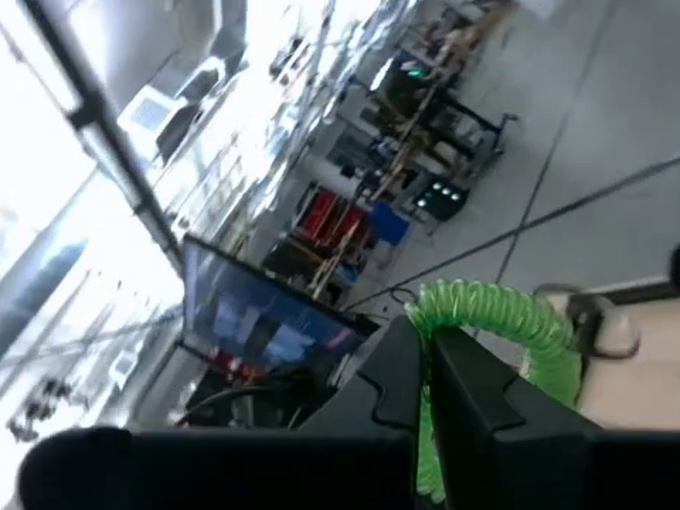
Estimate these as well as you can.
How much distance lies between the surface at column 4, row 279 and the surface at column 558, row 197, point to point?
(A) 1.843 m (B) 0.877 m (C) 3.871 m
(C) 3.871 m
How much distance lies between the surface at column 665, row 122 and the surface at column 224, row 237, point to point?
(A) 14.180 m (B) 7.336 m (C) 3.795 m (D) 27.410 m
(C) 3.795 m
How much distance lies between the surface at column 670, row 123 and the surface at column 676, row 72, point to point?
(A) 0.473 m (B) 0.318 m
(A) 0.473 m
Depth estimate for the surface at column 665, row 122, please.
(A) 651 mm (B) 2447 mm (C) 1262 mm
(B) 2447 mm
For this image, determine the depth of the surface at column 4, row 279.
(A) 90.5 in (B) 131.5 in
(B) 131.5 in
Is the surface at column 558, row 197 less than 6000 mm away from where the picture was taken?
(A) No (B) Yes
(B) Yes
